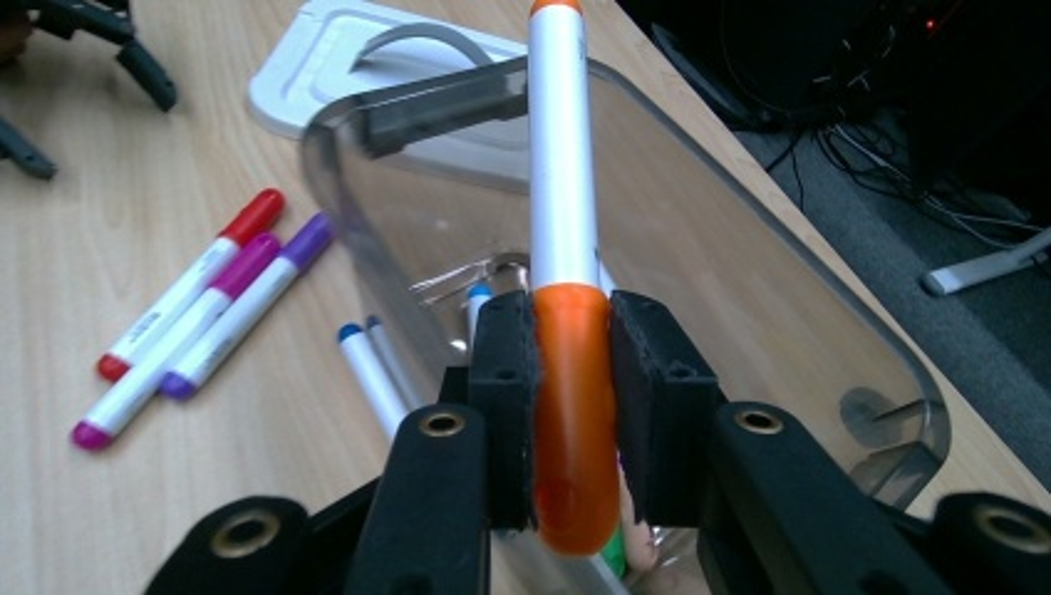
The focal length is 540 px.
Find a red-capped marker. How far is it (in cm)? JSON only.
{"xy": [261, 211], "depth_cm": 31.4}
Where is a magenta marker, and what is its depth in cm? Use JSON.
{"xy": [122, 402], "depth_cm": 24.3}
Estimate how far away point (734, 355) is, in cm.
28.6
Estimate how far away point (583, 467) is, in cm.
9.0
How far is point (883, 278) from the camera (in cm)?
146.1
